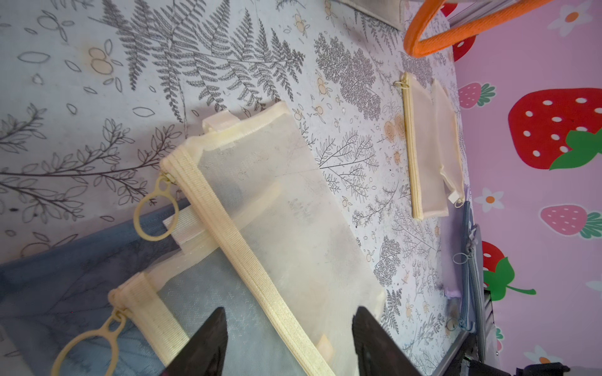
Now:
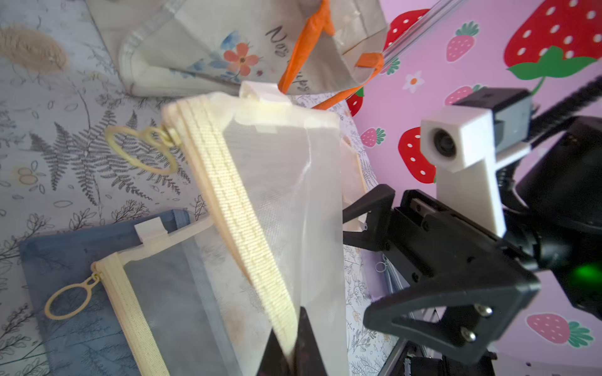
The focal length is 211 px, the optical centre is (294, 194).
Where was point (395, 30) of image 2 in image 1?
out of view
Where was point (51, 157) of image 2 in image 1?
[128, 39]
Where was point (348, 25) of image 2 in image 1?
out of view
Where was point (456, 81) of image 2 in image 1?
out of view
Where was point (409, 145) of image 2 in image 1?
[528, 113]
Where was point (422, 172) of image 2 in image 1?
[536, 153]
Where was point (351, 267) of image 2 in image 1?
[429, 252]
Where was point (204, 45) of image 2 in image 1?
out of view
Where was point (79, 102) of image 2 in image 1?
out of view
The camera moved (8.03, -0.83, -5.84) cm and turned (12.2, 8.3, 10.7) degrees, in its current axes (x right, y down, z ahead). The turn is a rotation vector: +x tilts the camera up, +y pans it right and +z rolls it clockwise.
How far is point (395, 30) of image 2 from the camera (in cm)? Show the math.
In image 1: out of view, so can't triangulate
Estimated depth ≈ 66.1 cm
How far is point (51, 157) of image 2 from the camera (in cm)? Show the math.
In image 1: (128, 39)
Lens distortion: small, but non-square pixels can throw off triangulation
Estimated depth ≈ 18.1 cm
